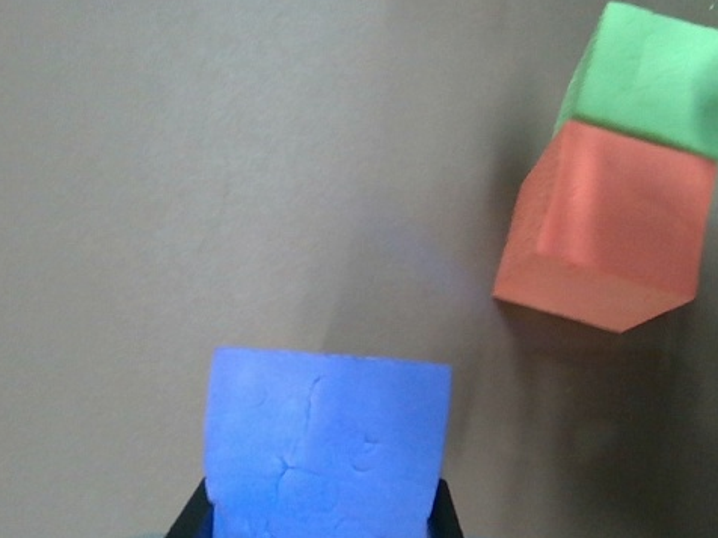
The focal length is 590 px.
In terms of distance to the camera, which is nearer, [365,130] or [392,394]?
[392,394]

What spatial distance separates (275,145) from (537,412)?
0.568 ft

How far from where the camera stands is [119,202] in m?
0.27

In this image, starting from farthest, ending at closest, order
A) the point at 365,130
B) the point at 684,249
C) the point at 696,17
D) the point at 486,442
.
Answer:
1. the point at 696,17
2. the point at 365,130
3. the point at 486,442
4. the point at 684,249

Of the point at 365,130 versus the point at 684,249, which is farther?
the point at 365,130

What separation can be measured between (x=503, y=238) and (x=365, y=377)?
0.16 meters

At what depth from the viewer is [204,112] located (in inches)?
11.27

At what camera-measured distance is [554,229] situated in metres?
0.22

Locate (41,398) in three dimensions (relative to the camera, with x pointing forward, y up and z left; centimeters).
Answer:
(24.1, -5.4, 13.3)

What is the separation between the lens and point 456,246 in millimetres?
275

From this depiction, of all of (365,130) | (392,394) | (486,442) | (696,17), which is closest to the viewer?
(392,394)

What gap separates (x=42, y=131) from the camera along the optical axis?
277mm

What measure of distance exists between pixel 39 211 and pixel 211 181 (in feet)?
0.26

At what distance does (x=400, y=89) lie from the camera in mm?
298

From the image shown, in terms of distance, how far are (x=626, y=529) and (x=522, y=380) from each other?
0.250 feet

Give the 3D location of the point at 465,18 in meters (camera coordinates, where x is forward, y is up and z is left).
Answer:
(0.315, 0.131, -0.056)

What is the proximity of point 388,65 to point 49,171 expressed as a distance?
0.560 feet

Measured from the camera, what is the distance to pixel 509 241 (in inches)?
10.68

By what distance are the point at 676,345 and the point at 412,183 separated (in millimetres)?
145

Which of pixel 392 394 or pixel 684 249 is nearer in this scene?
pixel 392 394

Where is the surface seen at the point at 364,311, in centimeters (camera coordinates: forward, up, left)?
(26.2, -1.9, -0.2)

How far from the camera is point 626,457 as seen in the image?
25.1 centimetres

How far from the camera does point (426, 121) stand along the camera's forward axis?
0.29m
